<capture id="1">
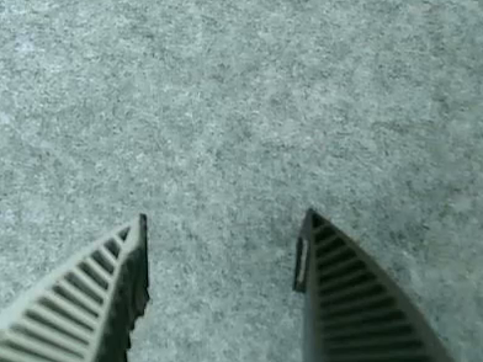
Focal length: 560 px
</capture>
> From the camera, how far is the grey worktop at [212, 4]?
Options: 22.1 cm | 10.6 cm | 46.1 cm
22.1 cm
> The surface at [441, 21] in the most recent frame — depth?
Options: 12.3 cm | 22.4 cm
22.4 cm
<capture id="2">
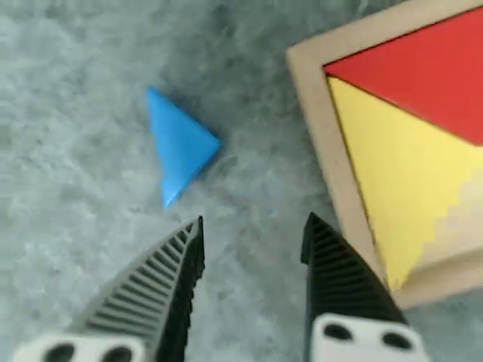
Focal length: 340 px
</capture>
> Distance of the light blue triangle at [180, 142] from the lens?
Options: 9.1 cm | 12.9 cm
12.9 cm
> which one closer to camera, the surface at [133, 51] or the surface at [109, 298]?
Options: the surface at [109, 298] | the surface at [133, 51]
the surface at [109, 298]
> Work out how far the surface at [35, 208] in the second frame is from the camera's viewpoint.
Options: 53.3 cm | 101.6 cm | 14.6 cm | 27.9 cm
14.6 cm
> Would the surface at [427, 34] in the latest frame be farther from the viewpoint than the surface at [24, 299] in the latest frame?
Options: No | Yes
No
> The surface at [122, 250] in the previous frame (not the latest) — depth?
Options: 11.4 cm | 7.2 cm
11.4 cm
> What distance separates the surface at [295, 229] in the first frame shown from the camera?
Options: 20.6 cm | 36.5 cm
20.6 cm
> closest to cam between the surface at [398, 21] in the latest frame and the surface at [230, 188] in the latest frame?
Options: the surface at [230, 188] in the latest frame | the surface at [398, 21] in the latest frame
the surface at [398, 21] in the latest frame
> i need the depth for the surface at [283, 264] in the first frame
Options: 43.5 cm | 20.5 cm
20.5 cm
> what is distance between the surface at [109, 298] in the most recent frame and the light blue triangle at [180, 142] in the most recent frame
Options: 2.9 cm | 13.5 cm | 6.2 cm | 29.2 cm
6.2 cm
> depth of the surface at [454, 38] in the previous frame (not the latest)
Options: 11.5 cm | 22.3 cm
22.3 cm
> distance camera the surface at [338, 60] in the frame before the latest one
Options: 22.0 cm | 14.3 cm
22.0 cm
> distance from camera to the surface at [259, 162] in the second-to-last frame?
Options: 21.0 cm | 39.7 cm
21.0 cm
